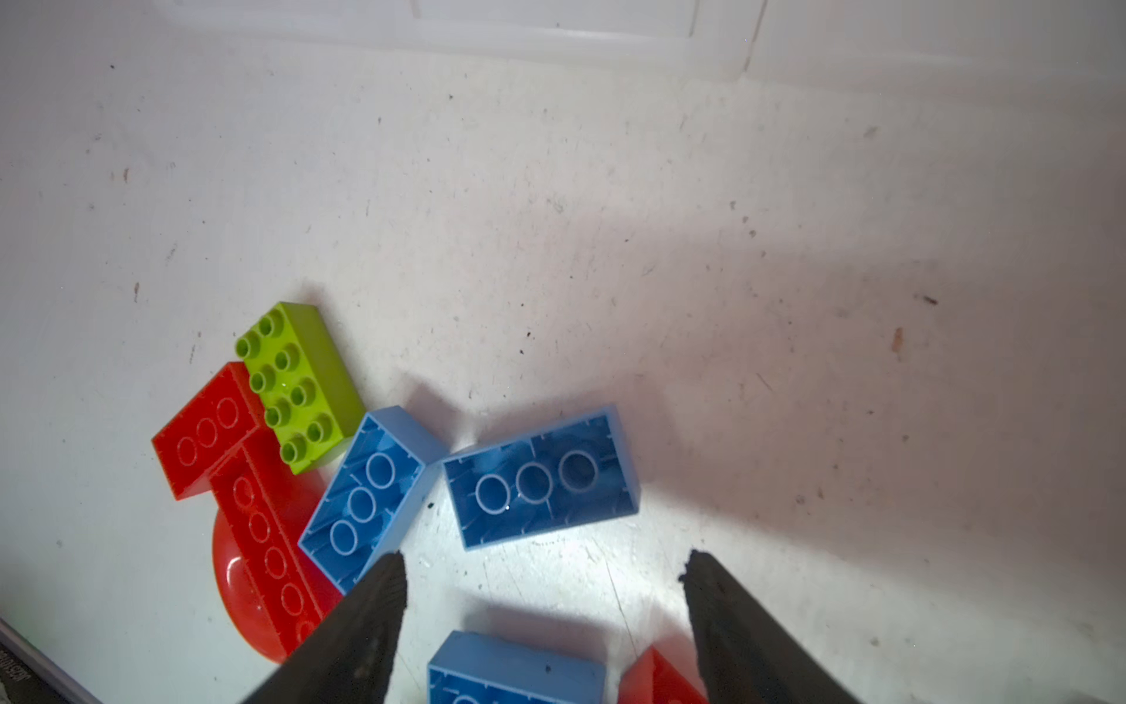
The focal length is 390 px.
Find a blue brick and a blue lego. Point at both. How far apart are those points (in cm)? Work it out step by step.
Blue brick: at (482, 670), depth ≈ 14.3 cm
Blue lego: at (557, 477), depth ≈ 13.5 cm
Difference in the image plane ≈ 7.3 cm
Depth difference = 14.3 - 13.5 = 0.8 cm
Straight-line distance = sqrt(difference in the image plane^2 + depth difference^2) = sqrt(7.3^2 + 0.8^2) = 7.3 cm
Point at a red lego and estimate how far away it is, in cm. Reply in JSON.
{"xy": [217, 421], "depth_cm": 17.9}
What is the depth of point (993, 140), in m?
0.115
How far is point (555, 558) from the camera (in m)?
0.155
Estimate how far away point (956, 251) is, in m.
0.118
